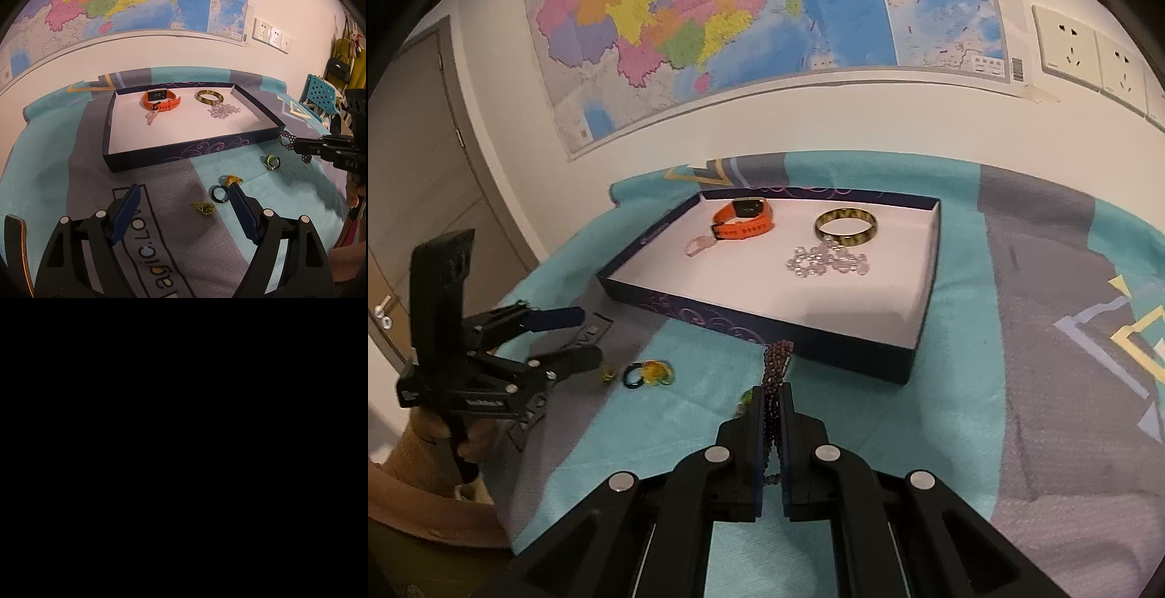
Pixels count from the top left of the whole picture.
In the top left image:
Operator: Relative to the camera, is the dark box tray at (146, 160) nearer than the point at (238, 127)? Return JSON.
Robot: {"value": true}
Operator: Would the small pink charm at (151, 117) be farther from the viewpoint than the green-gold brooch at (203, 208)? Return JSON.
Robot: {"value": true}
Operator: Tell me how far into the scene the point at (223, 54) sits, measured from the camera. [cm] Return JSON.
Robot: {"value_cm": 36.2}
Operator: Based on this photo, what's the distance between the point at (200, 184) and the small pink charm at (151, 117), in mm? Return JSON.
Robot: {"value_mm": 139}
